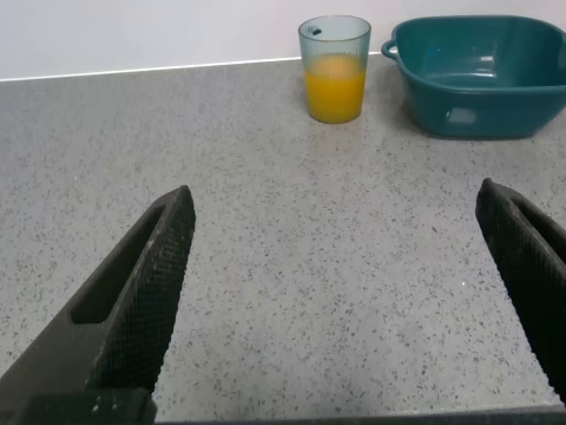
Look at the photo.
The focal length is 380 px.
How far is pixel column 314, row 41 from where the picture was taken in millimeters? Answer in a sentence. Answer: Pixel column 314, row 41 sits about 415 millimeters away.
Checking: how far is pixel column 24, row 318 from my camera right now in millimeters? Tell me briefly. Answer: Approximately 323 millimeters.
State how much farther from the camera pixel column 449, row 102 is than pixel column 320, row 312. (Unit: millimeters) Tell me briefly. Answer: Around 83 millimeters deeper.
Which is nearest the camera out of pixel column 83, row 132 and pixel column 290, row 201? Answer in a sentence. Answer: Pixel column 290, row 201 sits closer.
What's the depth to pixel column 513, row 26 in millimeters? Tell me briefly. Answer: Approximately 480 millimeters.
Work out how far pixel column 513, row 26 is from pixel column 314, row 41. (Unit: millimeters) Answer in a sentence. Answer: My estimate is 284 millimeters.
I'm wondering how far pixel column 83, row 132 is from pixel column 449, row 102. (Unit: millimeters) Tell me briefly. Answer: Around 465 millimeters, point to point.
